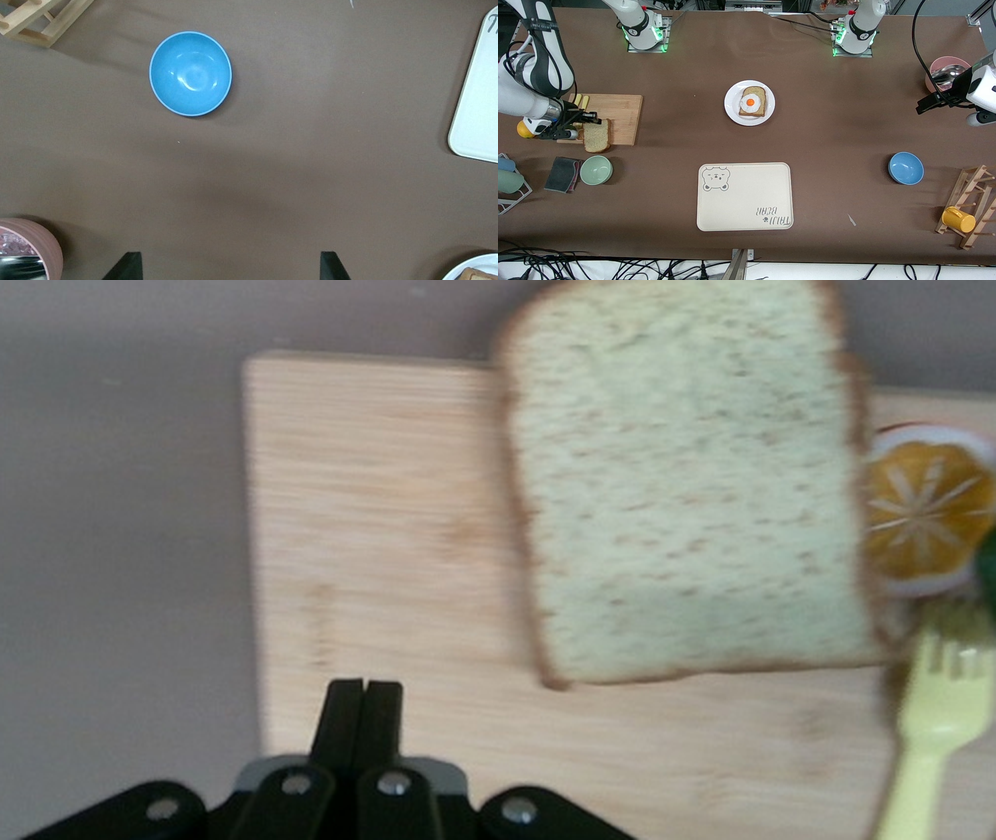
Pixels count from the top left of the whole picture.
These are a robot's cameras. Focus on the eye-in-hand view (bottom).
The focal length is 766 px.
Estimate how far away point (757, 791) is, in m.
0.284
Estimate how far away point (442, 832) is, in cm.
10.8
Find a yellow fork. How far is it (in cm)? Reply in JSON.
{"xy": [932, 754], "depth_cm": 25.9}
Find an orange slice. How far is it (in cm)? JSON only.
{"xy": [927, 509], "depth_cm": 24.0}
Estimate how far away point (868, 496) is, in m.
0.237
